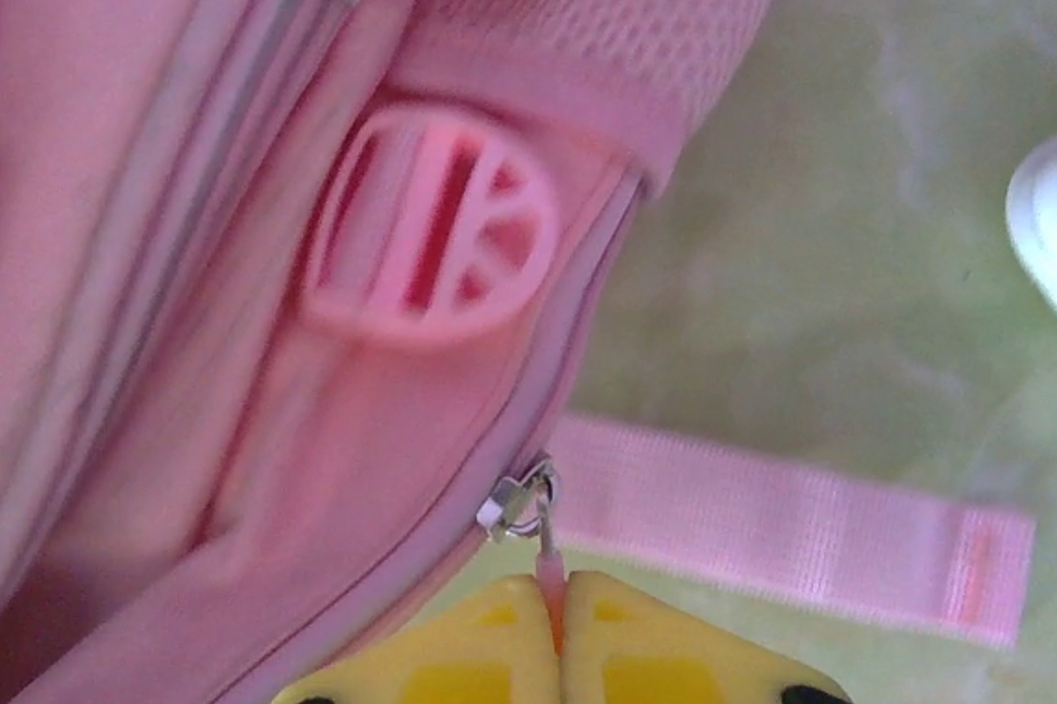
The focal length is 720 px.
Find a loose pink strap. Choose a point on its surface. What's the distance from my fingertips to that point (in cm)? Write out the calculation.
Where the fingertips would meet: pixel (556, 611), depth ~ 9.3 cm
Loose pink strap: pixel (778, 525), depth ~ 14.4 cm
Forward = object depth - fingertip depth = 14.4 - 9.3 = 5.1 cm
Right of the fingertips ~ 4.6 cm
Down from the fingertips ~ 0.3 cm
Distance = sqrt(forward**2 + right**2 + down**2) = sqrt(5.1**2 + 4.6**2 + 0.3**2) = 6.9 cm
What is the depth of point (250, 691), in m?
0.109
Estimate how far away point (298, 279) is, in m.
0.112
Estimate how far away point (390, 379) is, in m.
0.112
